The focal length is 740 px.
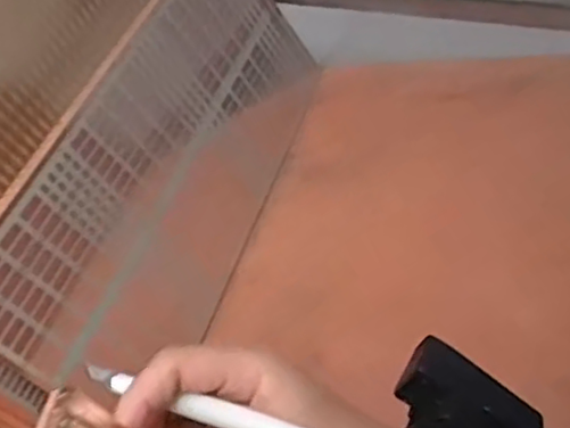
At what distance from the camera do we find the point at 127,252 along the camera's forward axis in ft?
2.366

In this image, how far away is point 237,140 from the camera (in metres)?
0.854

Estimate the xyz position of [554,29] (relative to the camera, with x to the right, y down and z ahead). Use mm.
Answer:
(344, -236, 901)

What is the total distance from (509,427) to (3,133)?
480 mm

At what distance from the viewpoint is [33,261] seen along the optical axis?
643 mm

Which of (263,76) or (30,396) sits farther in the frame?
(263,76)

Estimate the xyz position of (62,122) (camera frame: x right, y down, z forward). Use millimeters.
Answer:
(-200, -83, 686)

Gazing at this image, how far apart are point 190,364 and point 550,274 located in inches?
16.99

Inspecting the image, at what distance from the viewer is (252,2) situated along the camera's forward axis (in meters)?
0.910

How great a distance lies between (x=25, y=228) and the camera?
0.641 m

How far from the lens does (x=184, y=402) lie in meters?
0.321

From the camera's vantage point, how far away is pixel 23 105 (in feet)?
2.170

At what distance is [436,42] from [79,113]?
636 millimetres

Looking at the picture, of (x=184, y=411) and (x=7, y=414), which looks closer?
(x=184, y=411)

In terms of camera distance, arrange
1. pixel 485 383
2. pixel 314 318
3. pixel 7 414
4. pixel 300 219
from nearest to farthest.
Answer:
pixel 485 383 < pixel 7 414 < pixel 314 318 < pixel 300 219

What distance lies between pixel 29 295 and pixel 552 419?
0.448 meters

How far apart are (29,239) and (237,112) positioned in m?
0.304

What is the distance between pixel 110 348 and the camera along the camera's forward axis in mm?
693

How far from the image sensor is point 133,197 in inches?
28.80

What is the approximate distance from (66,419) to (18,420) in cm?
41.8

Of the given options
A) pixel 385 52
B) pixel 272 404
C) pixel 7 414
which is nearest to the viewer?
pixel 272 404

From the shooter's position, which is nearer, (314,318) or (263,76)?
(314,318)

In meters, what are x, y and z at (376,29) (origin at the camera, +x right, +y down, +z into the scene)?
(0.156, -0.317, 1.240)
